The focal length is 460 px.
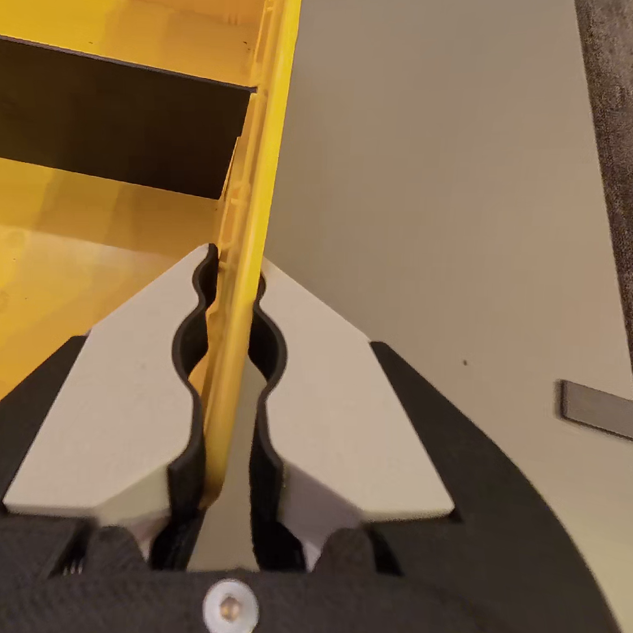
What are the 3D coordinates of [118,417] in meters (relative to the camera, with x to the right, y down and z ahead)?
(-0.034, 0.017, 0.073)

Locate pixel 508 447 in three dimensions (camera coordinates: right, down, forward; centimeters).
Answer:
(8.1, 5.8, 22.8)

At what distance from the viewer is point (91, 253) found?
193 millimetres

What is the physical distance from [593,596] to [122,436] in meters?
0.065

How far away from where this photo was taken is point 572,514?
22.6 cm

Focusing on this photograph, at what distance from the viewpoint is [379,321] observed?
23.2 centimetres

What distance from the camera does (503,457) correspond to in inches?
3.13

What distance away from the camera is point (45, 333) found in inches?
6.98

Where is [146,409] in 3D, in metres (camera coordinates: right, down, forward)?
(-0.030, 0.016, 0.075)

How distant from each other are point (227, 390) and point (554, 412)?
187 millimetres

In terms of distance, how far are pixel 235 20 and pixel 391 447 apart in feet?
0.908

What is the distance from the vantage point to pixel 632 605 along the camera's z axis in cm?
22.0

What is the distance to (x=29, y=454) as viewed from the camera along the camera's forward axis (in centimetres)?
6.4

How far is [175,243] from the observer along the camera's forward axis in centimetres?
20.5

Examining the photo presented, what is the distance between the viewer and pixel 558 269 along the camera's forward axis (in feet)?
0.890
